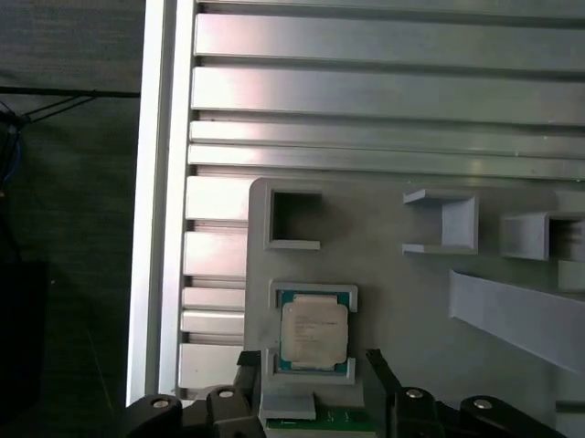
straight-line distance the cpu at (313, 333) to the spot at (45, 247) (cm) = 117
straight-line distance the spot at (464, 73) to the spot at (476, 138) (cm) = 5
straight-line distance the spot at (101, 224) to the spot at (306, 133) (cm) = 104
